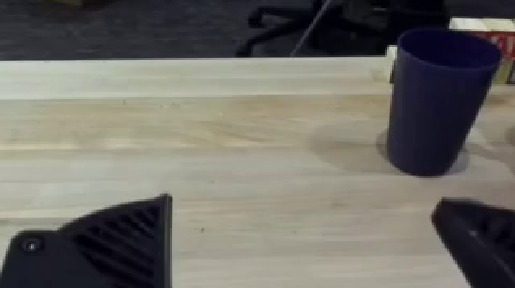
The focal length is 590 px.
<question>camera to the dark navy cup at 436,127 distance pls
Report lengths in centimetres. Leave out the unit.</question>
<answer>44.3</answer>
